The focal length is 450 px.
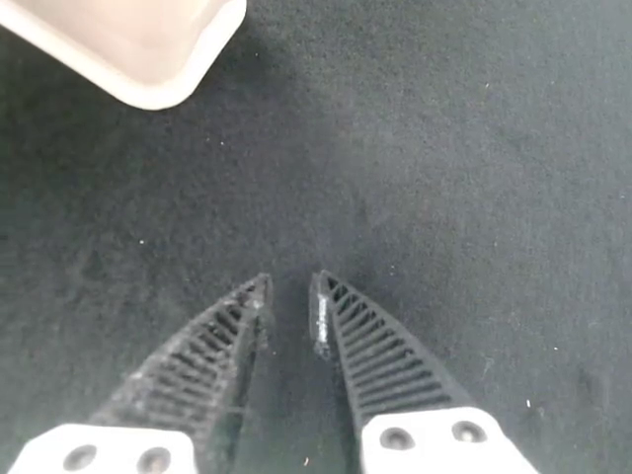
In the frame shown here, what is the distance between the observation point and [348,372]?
98 millimetres

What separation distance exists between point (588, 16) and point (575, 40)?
0.087ft

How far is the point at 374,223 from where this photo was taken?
7.44 inches

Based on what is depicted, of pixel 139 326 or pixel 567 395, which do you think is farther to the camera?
pixel 567 395

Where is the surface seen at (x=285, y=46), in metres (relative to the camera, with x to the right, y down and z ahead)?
(-0.010, -0.077, 0.190)

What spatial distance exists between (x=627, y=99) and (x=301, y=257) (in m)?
0.236

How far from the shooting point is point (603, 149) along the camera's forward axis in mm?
253

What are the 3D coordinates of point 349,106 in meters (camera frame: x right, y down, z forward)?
(0.017, -0.054, 0.196)

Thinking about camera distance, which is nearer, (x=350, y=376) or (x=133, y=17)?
(x=350, y=376)

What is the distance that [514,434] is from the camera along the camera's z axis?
19.4 centimetres

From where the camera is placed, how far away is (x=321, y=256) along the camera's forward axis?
177 mm

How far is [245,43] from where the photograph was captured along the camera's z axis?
0.183m

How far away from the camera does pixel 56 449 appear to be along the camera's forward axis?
0.074 m

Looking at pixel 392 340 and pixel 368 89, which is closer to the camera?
pixel 392 340

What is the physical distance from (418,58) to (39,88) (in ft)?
0.526

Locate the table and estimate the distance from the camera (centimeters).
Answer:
(474, 178), 21.4 centimeters

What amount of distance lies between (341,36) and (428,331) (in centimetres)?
13.5

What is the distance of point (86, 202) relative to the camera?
150mm
